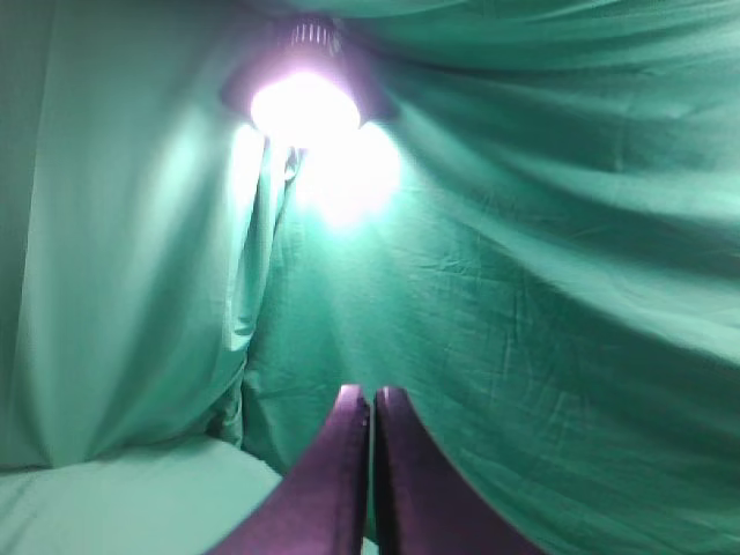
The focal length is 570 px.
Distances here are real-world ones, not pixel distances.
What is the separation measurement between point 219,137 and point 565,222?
1.882 ft

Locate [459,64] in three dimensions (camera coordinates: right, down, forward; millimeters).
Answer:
(122, -270, 796)

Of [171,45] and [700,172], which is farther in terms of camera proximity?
[171,45]

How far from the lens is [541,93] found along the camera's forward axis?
0.713 metres

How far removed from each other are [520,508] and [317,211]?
0.564 metres

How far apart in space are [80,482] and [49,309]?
274 mm

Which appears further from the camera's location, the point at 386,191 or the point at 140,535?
the point at 386,191

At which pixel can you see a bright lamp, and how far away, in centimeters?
(305, 100), 90.5 centimeters

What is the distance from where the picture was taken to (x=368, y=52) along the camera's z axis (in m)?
0.905

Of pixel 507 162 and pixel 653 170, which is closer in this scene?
pixel 653 170

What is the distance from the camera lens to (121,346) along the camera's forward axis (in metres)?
0.916

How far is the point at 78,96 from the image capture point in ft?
2.627

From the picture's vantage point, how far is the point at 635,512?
0.633 m

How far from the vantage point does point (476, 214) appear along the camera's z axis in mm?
782

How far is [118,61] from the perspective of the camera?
823 mm

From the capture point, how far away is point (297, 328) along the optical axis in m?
1.007

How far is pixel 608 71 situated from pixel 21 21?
0.737 metres

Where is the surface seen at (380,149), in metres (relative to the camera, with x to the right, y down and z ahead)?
(0.014, -0.174, 0.919)
